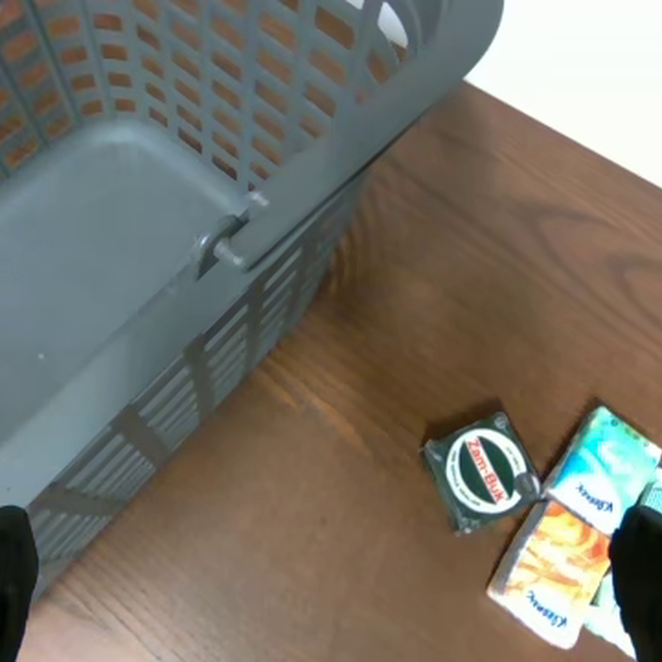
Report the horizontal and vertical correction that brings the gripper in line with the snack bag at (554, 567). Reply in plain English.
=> For a straight-on approach to the snack bag at (554, 567), shift the end effector 14.9 centimetres to the right and 22.6 centimetres down.
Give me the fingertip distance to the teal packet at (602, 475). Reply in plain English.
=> The separation between the fingertips and the teal packet at (602, 475) measures 36.3 centimetres.
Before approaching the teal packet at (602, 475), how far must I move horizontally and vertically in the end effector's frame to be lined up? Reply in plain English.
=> To center the teal packet at (602, 475) on the tool axis, the gripper moves 19.0 centimetres to the right and 18.9 centimetres down.
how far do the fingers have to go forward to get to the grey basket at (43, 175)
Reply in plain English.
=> Looking down the gripper's axis, the fingertips are behind the grey basket by 38.4 centimetres.
